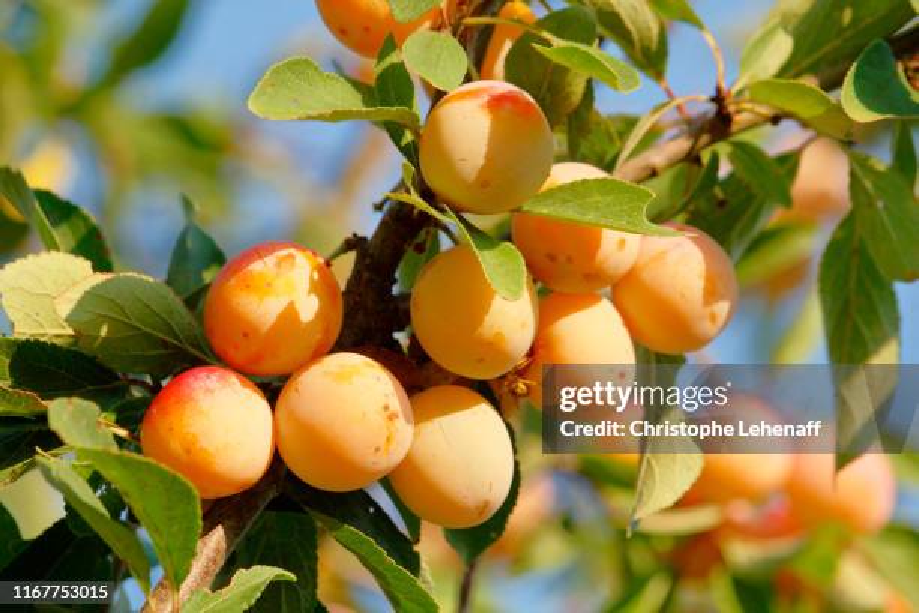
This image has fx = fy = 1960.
- required jaw opening for the mirabelle plum @ x=455, y=458: 2.6 centimeters
- range the green leaf @ x=319, y=96 to the mirabelle plum @ x=455, y=458: 7.0 centimeters
